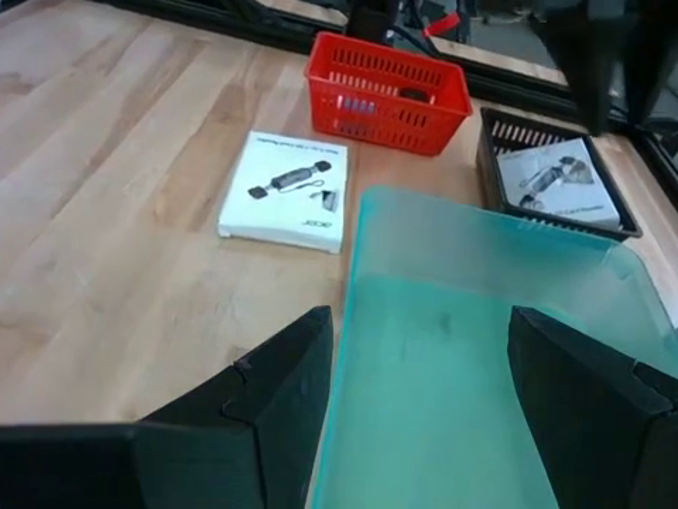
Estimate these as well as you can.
Input: To grab the black tray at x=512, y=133, do I steer left or right?
Output: right
Input: Follow the gripper's pointing line: does it get within 50 mm of the teal bin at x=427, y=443?
Output: no
Input: how far till the fingertips are even with the black tray
Measure in mm. Leave out the unit.
Output: 363
Input: would 200 mm of forward travel leave the gripper short of the teal bin
Output: no
